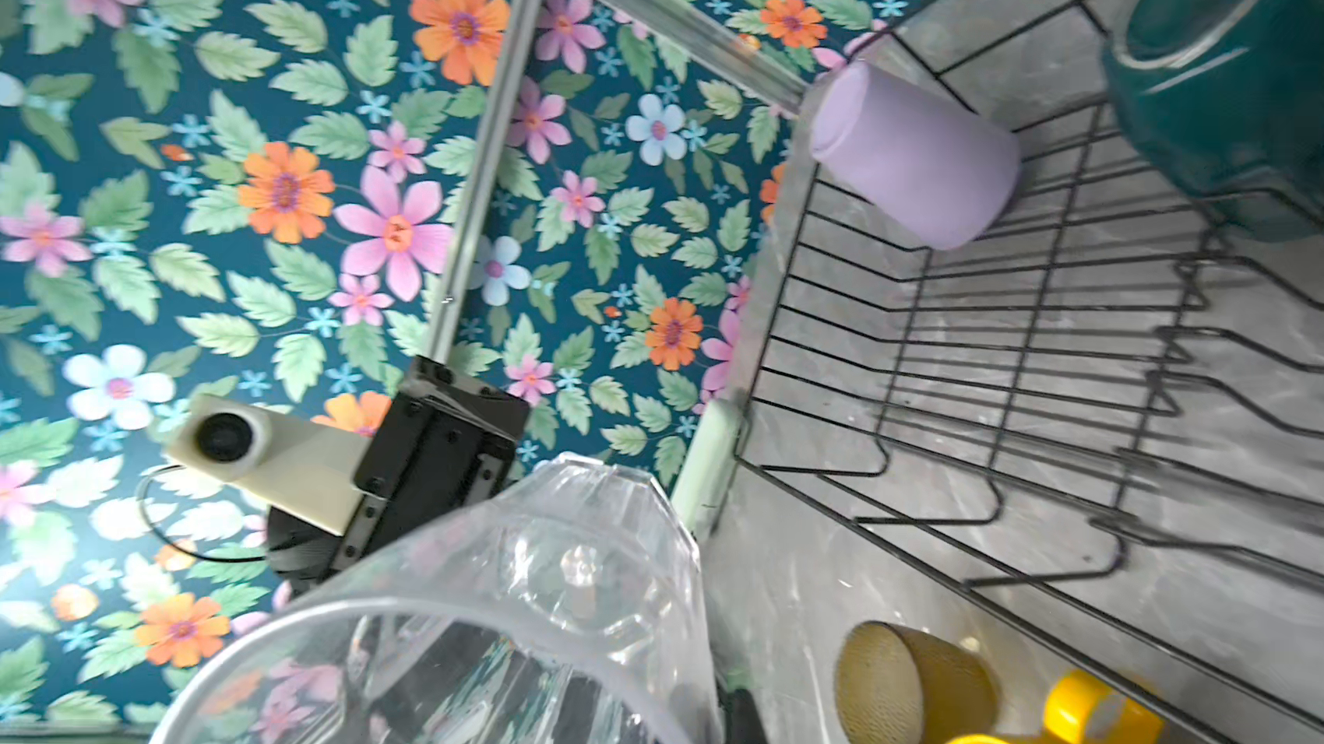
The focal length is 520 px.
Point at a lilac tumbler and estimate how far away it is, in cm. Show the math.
Location: (923, 156)
Endpoints: (818, 108), (1003, 207)
Apparent size = sqrt((1003 - 818)**2 + (207 - 108)**2) = 210 px
Real size ~ 14.5 cm
Depth = focal length * real size / apparent size = 520 * 14.5 / 210 = 35.9 cm
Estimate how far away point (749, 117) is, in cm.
81.1
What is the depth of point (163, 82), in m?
0.565
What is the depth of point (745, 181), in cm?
82.6
